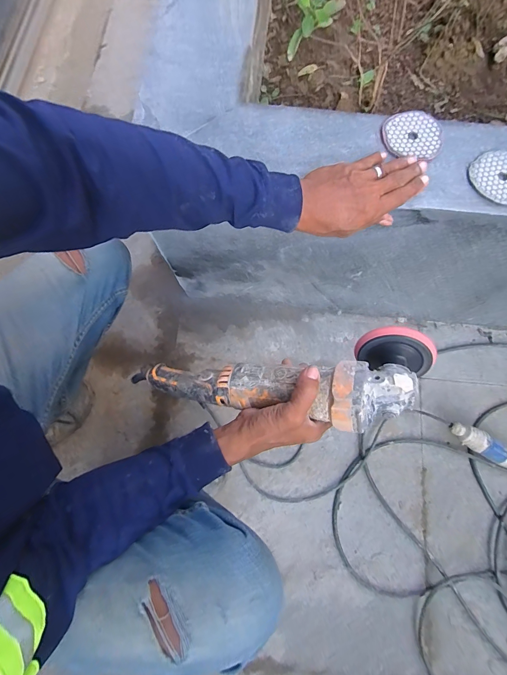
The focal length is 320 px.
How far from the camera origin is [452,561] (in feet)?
2.04

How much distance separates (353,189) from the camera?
1.252 feet

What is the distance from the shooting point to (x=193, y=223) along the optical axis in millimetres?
357

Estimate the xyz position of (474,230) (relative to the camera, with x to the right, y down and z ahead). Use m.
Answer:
(0.312, -0.150, 0.436)

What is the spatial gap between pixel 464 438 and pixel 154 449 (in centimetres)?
63.5

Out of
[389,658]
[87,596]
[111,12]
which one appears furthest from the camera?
[111,12]

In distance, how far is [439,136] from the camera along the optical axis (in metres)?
0.43

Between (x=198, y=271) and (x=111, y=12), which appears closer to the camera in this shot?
(x=198, y=271)

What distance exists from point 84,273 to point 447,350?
79.2 centimetres

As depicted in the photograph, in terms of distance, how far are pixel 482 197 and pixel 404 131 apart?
139 millimetres

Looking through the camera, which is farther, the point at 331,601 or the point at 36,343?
the point at 331,601

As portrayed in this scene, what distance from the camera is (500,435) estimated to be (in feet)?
2.22

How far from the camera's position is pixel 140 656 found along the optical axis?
0.909ft

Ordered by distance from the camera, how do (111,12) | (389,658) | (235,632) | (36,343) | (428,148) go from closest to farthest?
(235,632)
(428,148)
(36,343)
(389,658)
(111,12)

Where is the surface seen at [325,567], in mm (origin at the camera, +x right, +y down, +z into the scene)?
(148, 469, 631)

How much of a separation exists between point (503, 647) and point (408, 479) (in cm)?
32.7

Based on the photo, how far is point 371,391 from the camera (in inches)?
13.33

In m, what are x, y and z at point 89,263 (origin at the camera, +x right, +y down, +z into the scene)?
(-0.270, -0.122, 0.541)

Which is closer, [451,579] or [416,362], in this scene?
[416,362]

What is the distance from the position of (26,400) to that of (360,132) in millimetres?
615

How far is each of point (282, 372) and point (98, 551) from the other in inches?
10.34

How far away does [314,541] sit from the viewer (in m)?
0.65

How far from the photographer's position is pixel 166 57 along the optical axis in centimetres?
49.1
